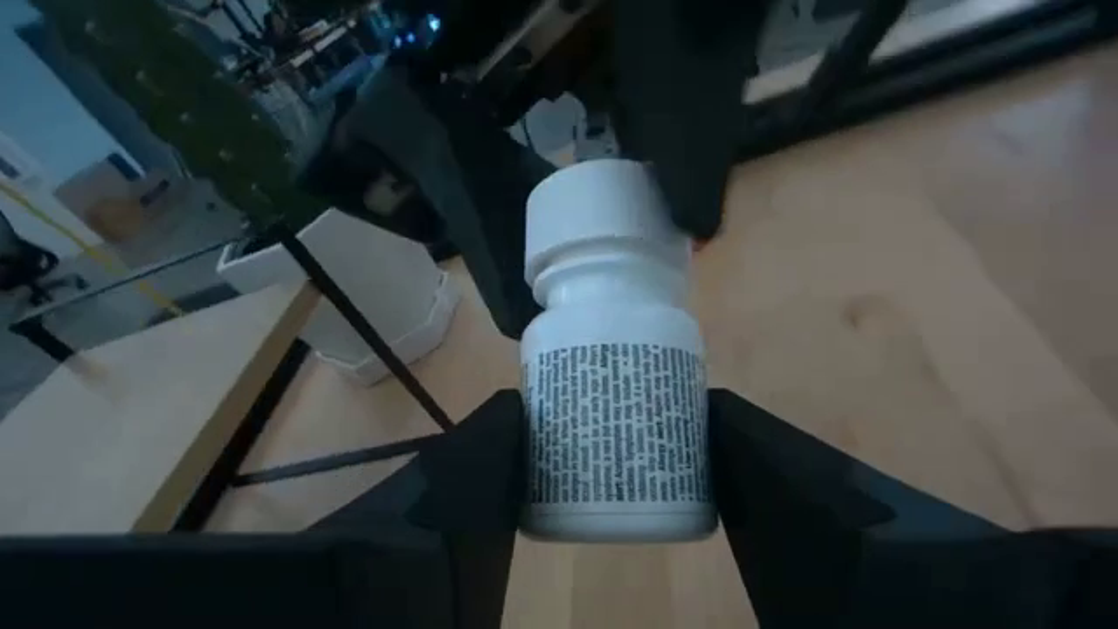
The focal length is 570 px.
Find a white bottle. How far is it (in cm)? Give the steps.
Location: (615, 385)
Endpoints: (613, 159), (620, 542)
Span in pixels = sqrt((620 - 613)^2 + (542 - 159)^2) = 383 px
Real span ≈ 6.6 cm
Depth = focal length * real span / span in pixels = 570 * 6.6 / 383 = 9.8 cm
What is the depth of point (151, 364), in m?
0.285
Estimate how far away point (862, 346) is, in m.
0.301
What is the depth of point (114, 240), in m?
4.950
